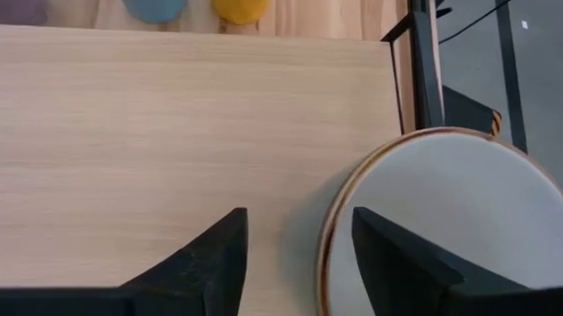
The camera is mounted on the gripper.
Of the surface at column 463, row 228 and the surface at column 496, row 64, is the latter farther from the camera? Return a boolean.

true

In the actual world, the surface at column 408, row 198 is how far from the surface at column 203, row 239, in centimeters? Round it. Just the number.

6

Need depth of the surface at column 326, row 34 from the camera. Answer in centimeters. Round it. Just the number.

41

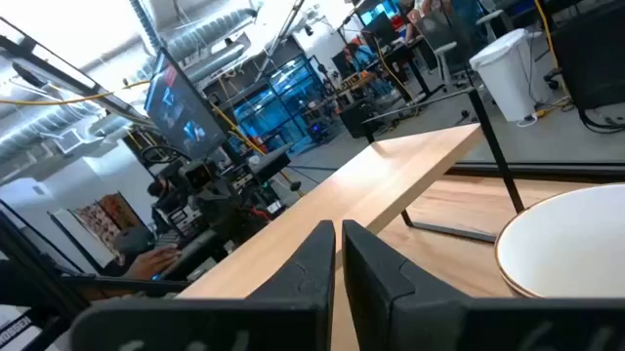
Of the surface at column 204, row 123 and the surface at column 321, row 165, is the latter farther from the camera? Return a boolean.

true

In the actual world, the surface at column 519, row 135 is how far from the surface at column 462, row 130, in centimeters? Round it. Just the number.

264

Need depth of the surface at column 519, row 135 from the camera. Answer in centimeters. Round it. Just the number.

248

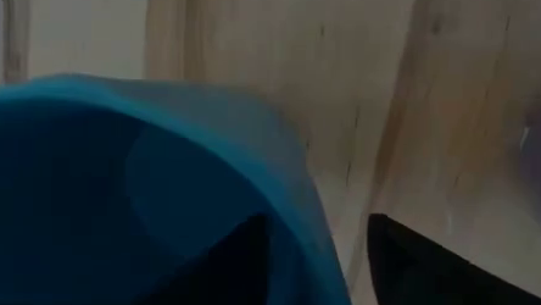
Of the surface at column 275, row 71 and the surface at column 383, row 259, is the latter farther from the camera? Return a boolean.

false

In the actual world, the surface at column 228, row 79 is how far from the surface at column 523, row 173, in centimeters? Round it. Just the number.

12

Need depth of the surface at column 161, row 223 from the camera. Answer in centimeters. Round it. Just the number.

15

